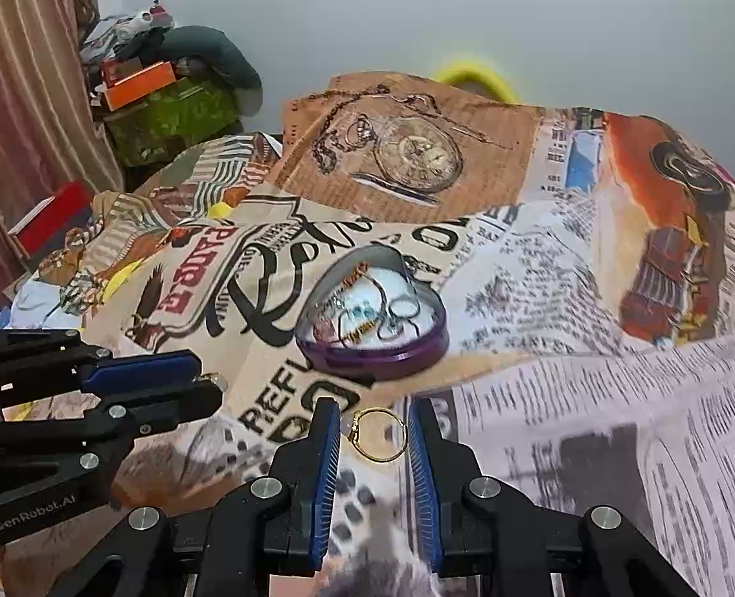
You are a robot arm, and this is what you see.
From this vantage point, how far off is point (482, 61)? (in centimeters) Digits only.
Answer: 111.4
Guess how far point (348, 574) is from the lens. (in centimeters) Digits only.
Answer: 14.7
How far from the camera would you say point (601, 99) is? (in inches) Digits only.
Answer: 39.9
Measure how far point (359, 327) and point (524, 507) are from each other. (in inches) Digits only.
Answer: 7.9
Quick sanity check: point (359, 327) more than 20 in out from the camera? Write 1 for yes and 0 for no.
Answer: 0
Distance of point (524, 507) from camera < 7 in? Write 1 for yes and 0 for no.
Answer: 1
